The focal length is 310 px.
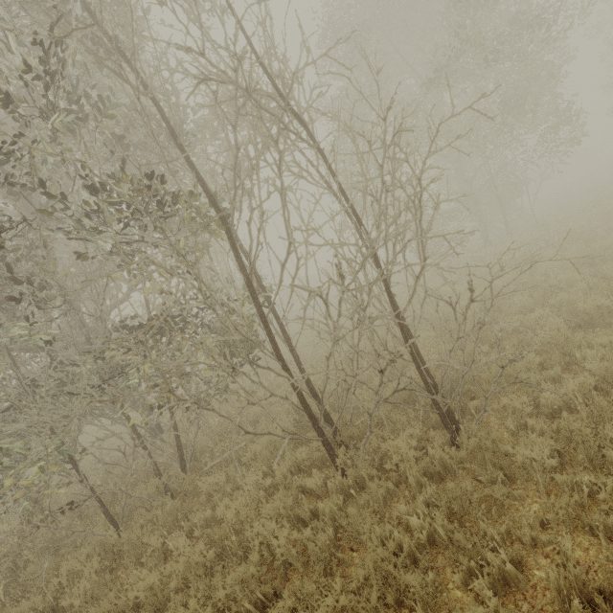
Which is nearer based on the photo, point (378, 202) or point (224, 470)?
point (378, 202)

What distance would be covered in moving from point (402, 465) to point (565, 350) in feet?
12.5

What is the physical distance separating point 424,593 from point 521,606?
0.82 metres

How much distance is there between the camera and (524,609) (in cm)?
273

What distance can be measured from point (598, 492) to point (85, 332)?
28.3ft

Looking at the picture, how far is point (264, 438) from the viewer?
256 inches

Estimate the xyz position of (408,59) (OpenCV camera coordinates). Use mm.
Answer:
(5356, -12950, 16094)

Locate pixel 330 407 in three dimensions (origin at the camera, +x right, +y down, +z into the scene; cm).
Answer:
(60, 250, 757)

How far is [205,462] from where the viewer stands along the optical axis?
23.5ft

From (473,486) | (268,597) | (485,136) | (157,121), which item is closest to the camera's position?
(268,597)

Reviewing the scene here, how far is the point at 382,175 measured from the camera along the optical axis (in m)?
4.42

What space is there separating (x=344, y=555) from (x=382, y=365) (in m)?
4.39

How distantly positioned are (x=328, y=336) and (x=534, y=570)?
1103cm

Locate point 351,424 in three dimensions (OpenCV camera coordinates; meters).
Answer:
(0.86, 2.24, 5.79)

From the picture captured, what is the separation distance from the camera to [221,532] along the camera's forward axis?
458cm

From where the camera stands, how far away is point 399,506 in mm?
3998

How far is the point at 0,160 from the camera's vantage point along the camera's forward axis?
3.97 meters

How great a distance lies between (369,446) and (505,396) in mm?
2323

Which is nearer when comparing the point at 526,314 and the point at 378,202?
the point at 378,202

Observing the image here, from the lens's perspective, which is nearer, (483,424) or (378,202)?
(378,202)

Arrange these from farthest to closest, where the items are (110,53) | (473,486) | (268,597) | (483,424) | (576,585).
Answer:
(110,53)
(483,424)
(473,486)
(268,597)
(576,585)

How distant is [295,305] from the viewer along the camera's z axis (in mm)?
33531
